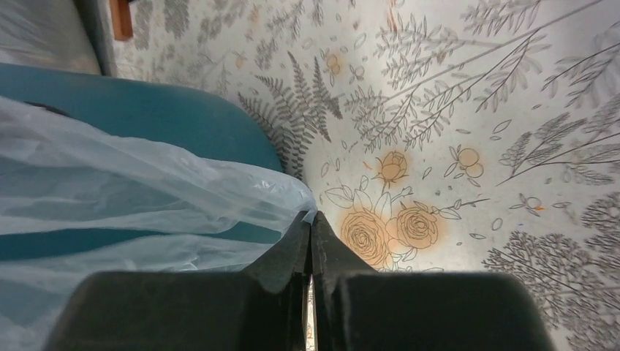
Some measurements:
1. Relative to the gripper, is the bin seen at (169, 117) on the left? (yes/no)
yes
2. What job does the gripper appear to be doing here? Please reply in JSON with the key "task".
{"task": "gripping and handling a thin translucent plastic bag or liner at a teal container"}
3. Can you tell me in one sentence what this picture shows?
A dark gripper holds the edge of a thin, translucent whitish plastic sheet or bag beside a rounded teal object, above a pale surface printed with flowers and leaves.
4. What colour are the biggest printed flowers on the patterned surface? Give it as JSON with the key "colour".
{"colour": "orange-tan"}
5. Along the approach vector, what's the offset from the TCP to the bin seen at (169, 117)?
Something like 3 inches.
